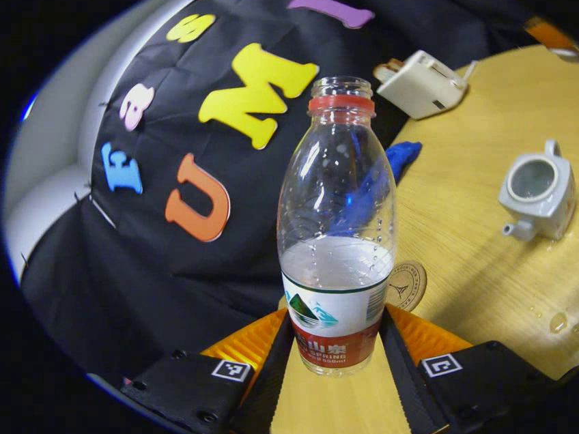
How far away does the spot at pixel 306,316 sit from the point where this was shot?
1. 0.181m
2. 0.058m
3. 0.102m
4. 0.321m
3. 0.102m
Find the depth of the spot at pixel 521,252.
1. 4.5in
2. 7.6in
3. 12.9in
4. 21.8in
1. 4.5in
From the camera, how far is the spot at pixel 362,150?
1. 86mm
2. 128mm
1. 86mm
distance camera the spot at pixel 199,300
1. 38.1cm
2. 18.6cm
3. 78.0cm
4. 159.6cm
3. 78.0cm
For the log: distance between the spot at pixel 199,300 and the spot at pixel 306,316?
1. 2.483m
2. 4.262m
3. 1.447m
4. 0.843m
4. 0.843m
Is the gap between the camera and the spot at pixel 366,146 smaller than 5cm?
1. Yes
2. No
2. No
